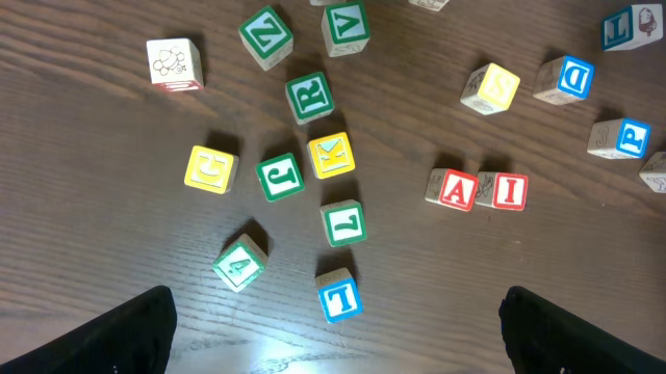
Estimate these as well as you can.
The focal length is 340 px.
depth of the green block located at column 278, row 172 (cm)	25.4
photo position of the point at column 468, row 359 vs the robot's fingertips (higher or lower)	lower
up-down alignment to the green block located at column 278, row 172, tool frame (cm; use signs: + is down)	+3.0
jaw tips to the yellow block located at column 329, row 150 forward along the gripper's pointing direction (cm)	17.4
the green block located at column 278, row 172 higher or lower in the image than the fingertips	higher
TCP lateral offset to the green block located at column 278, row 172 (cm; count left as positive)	+4.2
